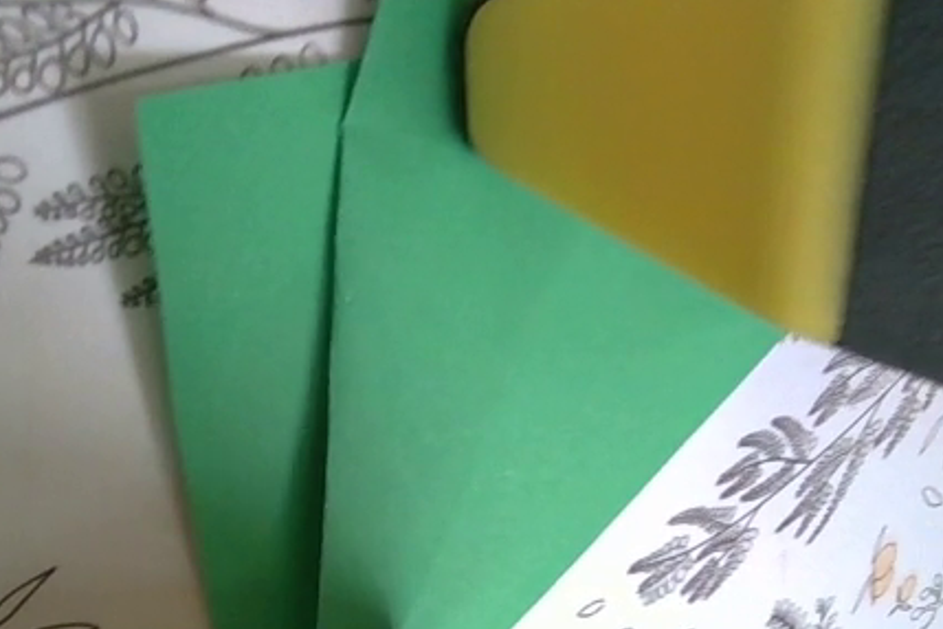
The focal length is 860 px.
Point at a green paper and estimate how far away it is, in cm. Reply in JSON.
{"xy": [236, 155], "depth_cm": 7.3}
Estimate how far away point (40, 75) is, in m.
0.06
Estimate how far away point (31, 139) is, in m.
0.07
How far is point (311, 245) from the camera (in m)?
0.08
